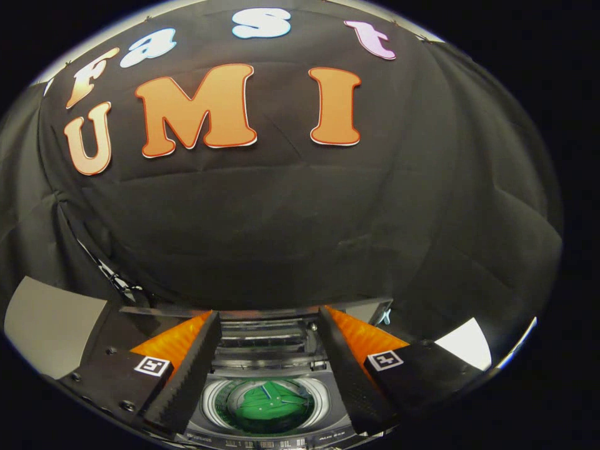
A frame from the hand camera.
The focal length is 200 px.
### Distance of the surface at (128, 182) from the lens, in inches?
20.9

### Kindly provide the distance between the surface at (282, 243) and the surface at (397, 225). Give it in inches.
18.1

### the depth at the surface at (380, 125), in inches?
21.9

### So how far away from us is the surface at (155, 185) in this picture, in inches?
22.2

### What depth would a depth sensor at the camera report for the surface at (252, 190), in inches?
24.6

### Depth reading at the surface at (282, 243), in inches?
29.1

### How far into the scene is the surface at (397, 225), counting from the camera, in inches?
29.6

### Judge whether the surface at (118, 182) lies more than 10 inches away from the camera. (yes/no)
yes

